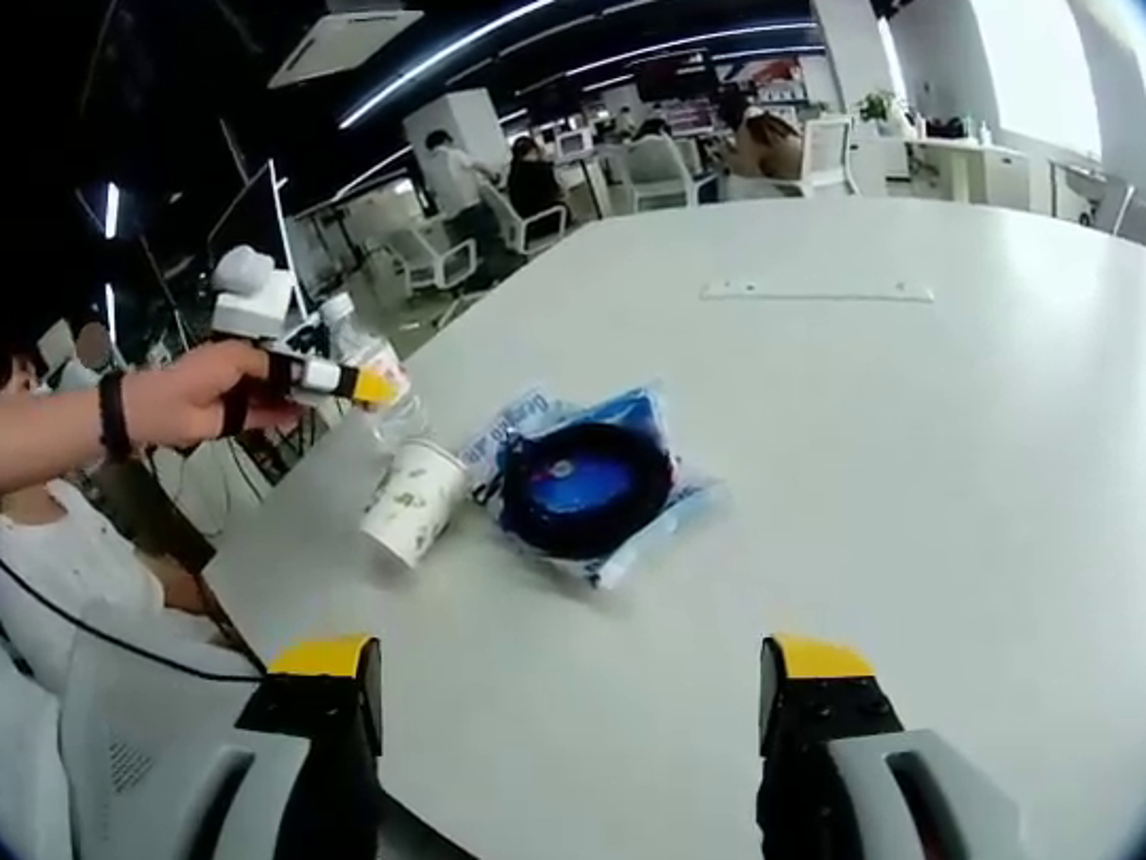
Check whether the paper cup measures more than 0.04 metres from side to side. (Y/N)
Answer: Y
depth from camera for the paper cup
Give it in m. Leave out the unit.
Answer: 0.296
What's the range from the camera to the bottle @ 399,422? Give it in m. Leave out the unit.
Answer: 0.423
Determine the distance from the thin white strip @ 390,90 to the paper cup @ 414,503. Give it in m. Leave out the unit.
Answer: 5.722
